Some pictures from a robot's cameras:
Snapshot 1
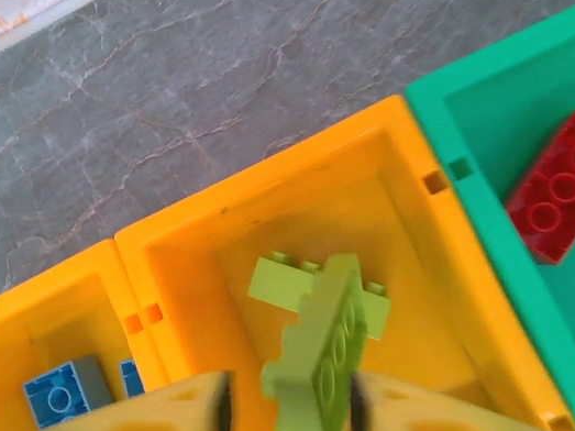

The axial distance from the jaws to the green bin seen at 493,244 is six centimetres.
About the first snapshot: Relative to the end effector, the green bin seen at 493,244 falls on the right.
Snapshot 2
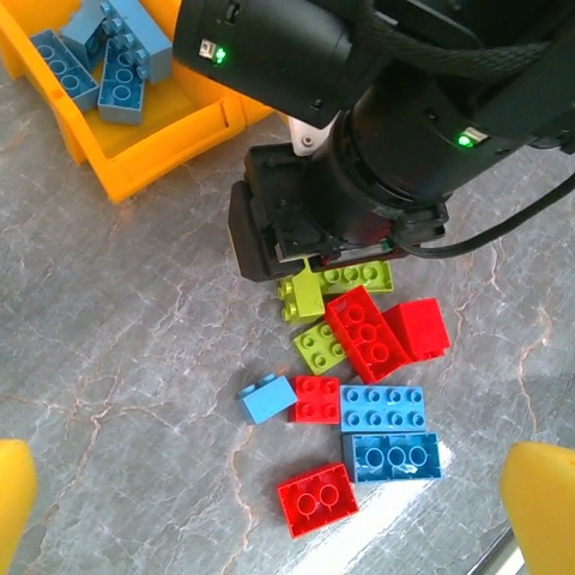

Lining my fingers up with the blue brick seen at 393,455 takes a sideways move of nine centimetres right.
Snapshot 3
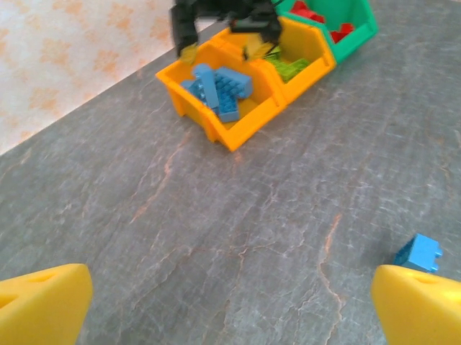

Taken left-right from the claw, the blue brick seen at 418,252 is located eighteen centimetres right.
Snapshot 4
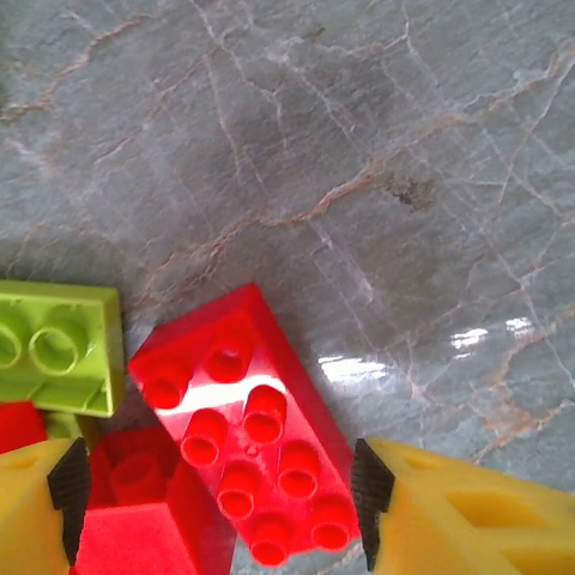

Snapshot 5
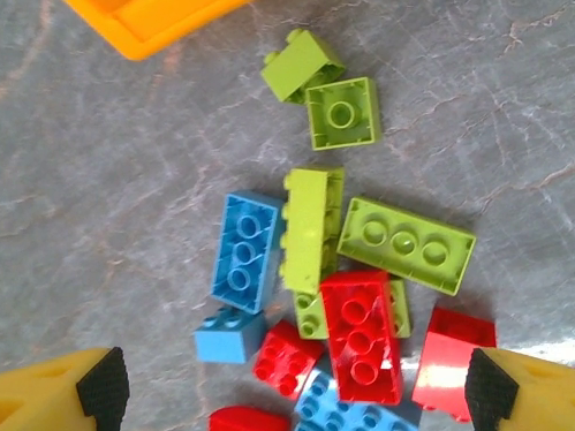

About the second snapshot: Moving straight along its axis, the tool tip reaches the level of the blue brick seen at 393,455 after eighteen centimetres.
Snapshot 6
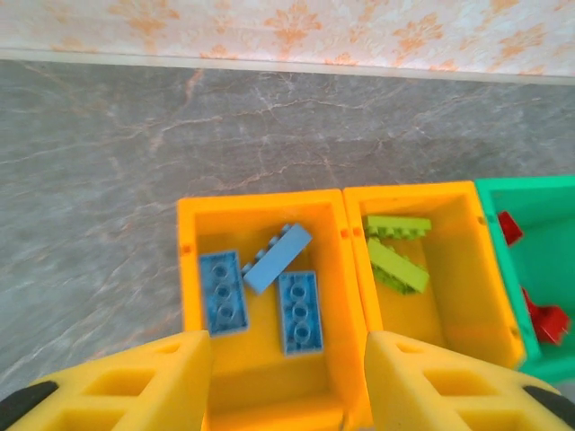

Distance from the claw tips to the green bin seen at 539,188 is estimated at thirty-two centimetres.
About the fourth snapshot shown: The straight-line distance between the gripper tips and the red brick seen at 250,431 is one centimetre.
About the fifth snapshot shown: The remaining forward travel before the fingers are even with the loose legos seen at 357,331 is eleven centimetres.
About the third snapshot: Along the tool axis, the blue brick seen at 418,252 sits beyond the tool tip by fourteen centimetres.
